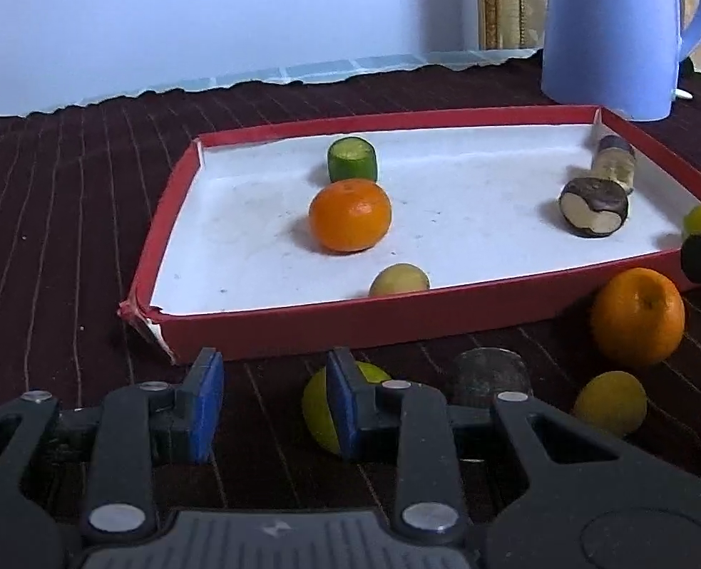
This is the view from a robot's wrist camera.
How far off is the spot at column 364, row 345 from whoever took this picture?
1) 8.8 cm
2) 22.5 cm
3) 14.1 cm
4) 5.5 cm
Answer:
2
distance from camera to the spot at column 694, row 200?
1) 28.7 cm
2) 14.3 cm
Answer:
1
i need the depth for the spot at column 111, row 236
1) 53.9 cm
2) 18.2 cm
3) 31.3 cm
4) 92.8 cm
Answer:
3
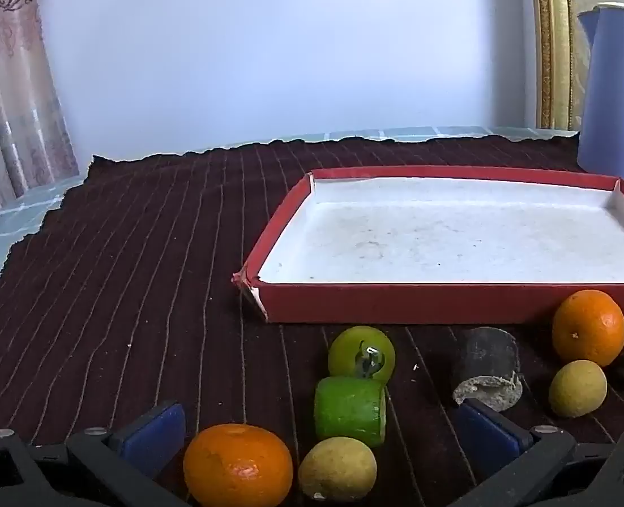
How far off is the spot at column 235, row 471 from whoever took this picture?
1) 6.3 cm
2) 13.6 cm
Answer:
2
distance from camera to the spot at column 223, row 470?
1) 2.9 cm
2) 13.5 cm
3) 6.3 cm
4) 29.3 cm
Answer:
2
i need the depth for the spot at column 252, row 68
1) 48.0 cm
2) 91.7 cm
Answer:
2
